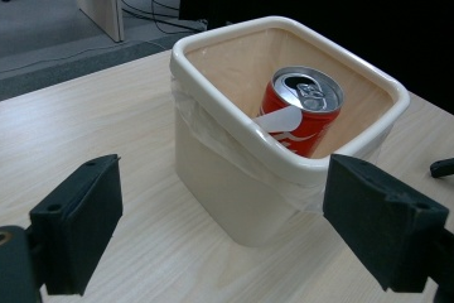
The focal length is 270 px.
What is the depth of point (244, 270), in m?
0.26
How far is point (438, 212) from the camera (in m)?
0.06
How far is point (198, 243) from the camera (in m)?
0.27
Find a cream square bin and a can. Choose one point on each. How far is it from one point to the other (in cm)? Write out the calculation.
Cream square bin: at (254, 183), depth ≈ 20.7 cm
Can: at (300, 87), depth ≈ 20.3 cm
Difference in the image plane ≈ 7.9 cm
Depth difference = 20.7 - 20.3 = 0.4 cm
Straight-line distance = sqrt(difference in the image plane^2 + depth difference^2) = sqrt(7.9^2 + 0.4^2) = 7.9 cm
